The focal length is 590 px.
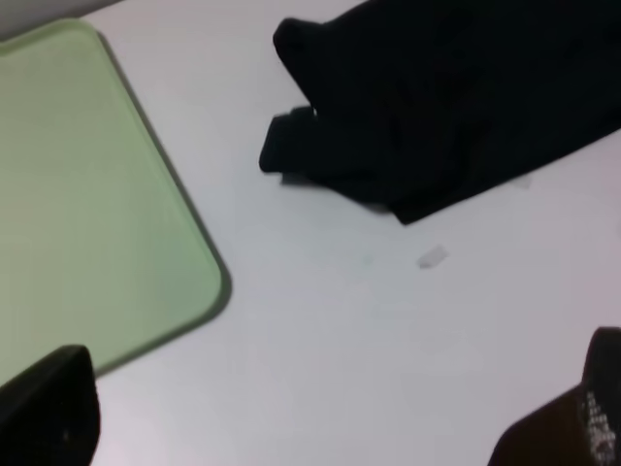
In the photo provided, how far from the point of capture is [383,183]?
0.50 meters

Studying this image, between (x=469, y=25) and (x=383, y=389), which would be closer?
(x=383, y=389)

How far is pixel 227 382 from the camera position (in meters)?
0.45

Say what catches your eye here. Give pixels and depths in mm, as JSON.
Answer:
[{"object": "tray", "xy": [145, 184], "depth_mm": 531}]

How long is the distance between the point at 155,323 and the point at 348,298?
155 mm

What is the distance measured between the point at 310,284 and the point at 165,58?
29.2 centimetres

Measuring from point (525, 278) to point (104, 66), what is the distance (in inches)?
17.62

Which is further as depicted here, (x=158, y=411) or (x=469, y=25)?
(x=469, y=25)

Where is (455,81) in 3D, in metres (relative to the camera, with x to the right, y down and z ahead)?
(0.134, -0.136, 0.545)

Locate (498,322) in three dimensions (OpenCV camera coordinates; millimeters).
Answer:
(146, 72, 459)

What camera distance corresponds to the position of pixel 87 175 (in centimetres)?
54.0

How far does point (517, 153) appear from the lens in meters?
0.52

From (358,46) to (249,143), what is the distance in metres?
0.14

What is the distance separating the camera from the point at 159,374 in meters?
0.46

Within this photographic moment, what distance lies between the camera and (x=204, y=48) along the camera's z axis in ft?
2.00

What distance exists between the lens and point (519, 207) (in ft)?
1.66

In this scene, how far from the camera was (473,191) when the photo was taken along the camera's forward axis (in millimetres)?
511
